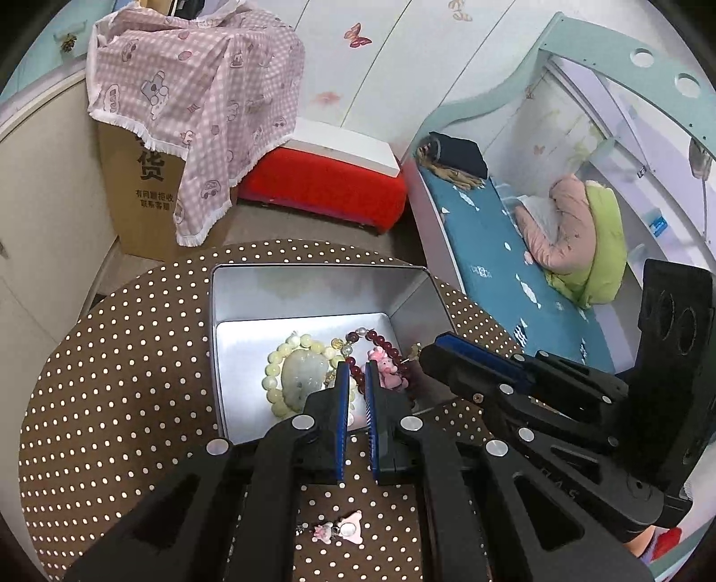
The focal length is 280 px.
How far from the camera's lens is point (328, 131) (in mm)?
1139

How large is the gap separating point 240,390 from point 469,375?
5.43 inches

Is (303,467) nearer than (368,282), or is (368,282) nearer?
(303,467)

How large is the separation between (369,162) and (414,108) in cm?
44.3

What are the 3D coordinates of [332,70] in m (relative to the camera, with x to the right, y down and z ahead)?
(-0.124, -1.065, 0.958)

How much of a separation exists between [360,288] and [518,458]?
148 millimetres

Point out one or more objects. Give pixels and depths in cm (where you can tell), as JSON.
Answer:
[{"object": "jade pendant", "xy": [301, 372], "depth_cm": 18.1}, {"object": "round table", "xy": [112, 381]}, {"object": "dark red bead bracelet", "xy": [385, 345]}, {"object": "pink bear charm", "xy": [343, 531], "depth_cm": 12.9}, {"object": "red stool", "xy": [327, 184], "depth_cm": 113.8}, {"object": "silver metal box", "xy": [313, 291], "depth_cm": 17.8}]

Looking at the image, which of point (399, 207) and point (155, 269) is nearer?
point (155, 269)

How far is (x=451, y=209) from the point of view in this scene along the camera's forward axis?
105.2cm

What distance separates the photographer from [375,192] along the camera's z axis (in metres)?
1.191

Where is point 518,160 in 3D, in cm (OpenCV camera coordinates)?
(98.3, -86.4, 134.5)

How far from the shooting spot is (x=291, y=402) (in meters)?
0.167

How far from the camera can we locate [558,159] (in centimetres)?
129.1

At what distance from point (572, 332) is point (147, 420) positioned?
55.49 inches

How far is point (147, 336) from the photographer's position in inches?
6.05

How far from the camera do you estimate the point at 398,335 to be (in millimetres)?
225

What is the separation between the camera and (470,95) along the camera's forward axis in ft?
3.436

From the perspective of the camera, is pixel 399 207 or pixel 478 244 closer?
pixel 478 244
